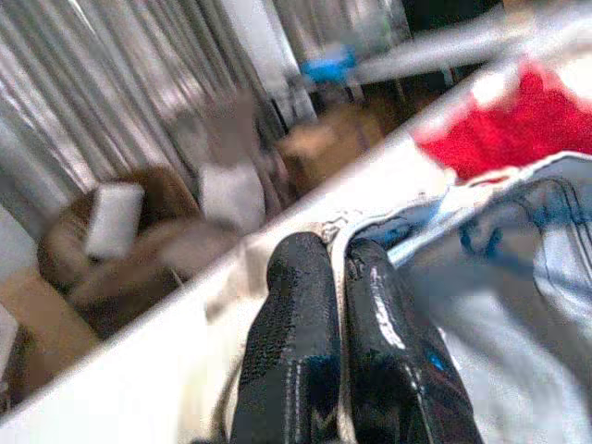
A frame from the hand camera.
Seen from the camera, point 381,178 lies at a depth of 0.71 m.
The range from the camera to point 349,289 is 0.07 m.
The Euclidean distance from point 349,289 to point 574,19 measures 1.28 m.
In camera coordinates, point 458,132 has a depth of 0.69 m.
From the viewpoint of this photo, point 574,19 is 0.98 m away.
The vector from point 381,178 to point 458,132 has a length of 0.16 m.
